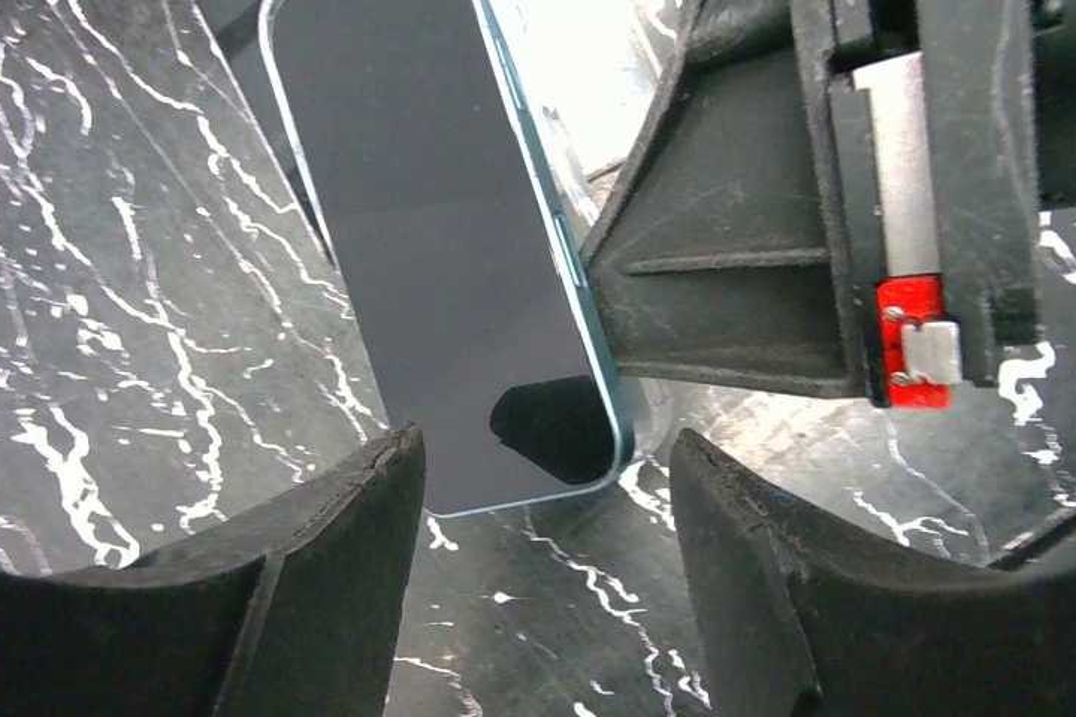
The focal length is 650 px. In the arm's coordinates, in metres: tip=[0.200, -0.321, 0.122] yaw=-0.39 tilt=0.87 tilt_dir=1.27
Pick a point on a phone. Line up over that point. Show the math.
Phone: pixel (396, 88)
Where the gripper would land: (544, 441)
Error right in the picture ≈ -0.035 m
Error up in the picture ≈ 0.083 m
Picture right, in the arm's axes = (cos(yaw), sin(yaw)) = (cos(-0.39), sin(-0.39)) = (0.925, -0.380)
Picture up, in the arm's axes = (-sin(yaw), cos(yaw)) = (0.380, 0.925)
Move = error right × picture right + error up × picture up = -0.035 × (0.925, -0.380) + 0.083 × (0.380, 0.925) = (-0.001, 0.090) m
New position = tip + move = (0.200, -0.321) + (-0.001, 0.090) = (0.199, -0.231) m
Length of the move = √((-0.001)² + 0.090²) = 0.090 m
Lined up before the move (within 0.02 m)? 0.090 ≥ 0.02, so no
